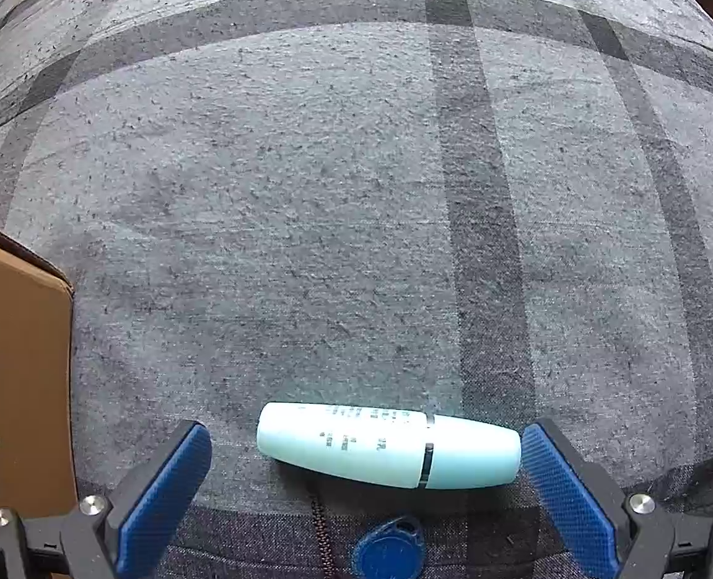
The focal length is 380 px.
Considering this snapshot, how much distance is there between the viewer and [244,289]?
14.3 cm

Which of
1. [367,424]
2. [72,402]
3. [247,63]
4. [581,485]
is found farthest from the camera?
[247,63]

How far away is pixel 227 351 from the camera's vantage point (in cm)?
13.7

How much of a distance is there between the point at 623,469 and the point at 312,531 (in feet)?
0.411

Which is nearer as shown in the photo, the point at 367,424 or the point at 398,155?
the point at 367,424

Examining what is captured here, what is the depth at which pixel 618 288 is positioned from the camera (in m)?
0.133

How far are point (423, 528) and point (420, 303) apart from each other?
84 millimetres

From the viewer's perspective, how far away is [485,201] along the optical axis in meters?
0.146

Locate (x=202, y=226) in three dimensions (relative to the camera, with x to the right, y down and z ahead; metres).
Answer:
(-0.065, -0.027, 0.151)

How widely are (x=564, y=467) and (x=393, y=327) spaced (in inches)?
3.00

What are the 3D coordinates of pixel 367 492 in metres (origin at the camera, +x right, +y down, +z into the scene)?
(0.004, 0.072, 0.122)

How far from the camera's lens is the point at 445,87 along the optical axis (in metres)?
0.164

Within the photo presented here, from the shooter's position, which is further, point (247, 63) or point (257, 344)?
point (247, 63)

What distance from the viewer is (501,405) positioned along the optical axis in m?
0.125

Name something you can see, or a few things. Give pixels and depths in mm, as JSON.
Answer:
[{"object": "tube", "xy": [389, 452], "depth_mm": 107}]

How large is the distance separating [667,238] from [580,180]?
5.4cm

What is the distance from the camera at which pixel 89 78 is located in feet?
0.621

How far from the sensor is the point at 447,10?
0.183 metres
